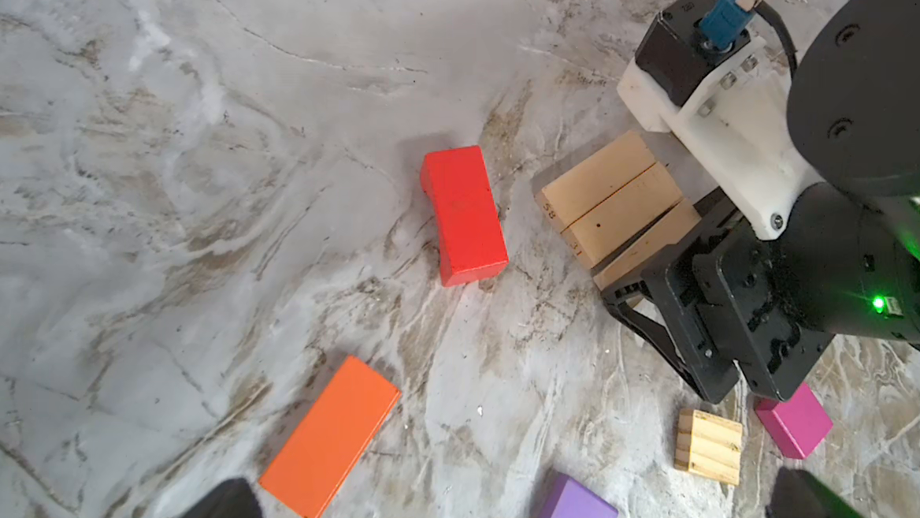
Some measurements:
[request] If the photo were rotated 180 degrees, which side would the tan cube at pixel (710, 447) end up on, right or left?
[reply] Left.
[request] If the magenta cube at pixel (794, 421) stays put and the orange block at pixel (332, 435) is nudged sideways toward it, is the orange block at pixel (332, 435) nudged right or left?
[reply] Right.
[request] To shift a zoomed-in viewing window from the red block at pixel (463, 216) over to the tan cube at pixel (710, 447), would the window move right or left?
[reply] Right.
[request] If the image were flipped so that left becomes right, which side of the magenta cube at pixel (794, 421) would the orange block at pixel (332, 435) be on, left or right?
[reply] Right.
